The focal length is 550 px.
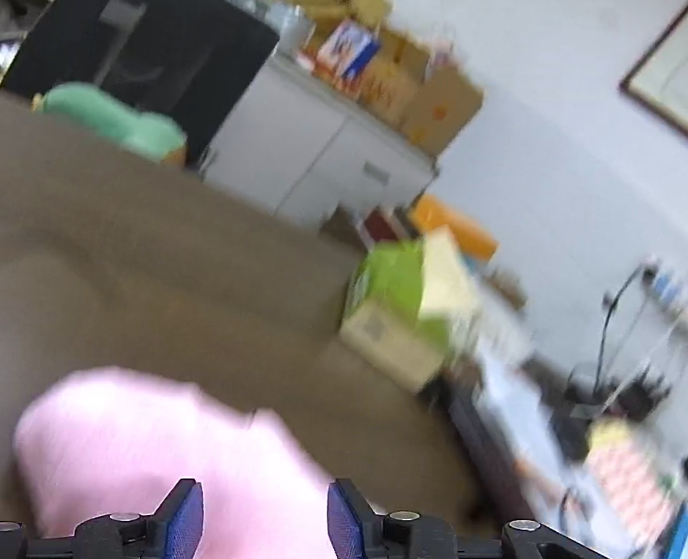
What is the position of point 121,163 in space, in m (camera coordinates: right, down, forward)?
(-0.190, -0.107, 0.446)

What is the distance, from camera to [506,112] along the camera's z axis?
5.487 ft

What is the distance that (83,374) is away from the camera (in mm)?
243

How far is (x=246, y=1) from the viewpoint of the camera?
1678 mm

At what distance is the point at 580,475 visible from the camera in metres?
0.520

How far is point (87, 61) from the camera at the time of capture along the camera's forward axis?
91.2 centimetres

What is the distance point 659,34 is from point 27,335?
1732mm

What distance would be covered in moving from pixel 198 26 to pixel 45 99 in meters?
0.307

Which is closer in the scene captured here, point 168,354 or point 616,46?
point 168,354

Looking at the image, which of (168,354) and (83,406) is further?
(168,354)

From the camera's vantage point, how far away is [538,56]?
1.641 metres

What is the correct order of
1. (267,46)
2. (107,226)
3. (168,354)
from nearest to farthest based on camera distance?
1. (168,354)
2. (107,226)
3. (267,46)

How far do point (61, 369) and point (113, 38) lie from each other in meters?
0.893

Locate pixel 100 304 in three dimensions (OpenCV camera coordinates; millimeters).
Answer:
(-138, 12, 290)

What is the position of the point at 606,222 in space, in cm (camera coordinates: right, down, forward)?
(68.1, -16.7, 130.4)

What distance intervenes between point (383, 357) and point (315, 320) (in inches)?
2.71

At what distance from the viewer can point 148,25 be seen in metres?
0.903

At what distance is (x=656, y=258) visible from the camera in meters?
1.171

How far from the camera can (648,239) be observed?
47.46 inches

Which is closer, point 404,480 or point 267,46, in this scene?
point 404,480

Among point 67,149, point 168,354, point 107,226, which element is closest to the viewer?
point 168,354

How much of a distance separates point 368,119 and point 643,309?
0.938m

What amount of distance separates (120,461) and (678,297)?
1227 millimetres
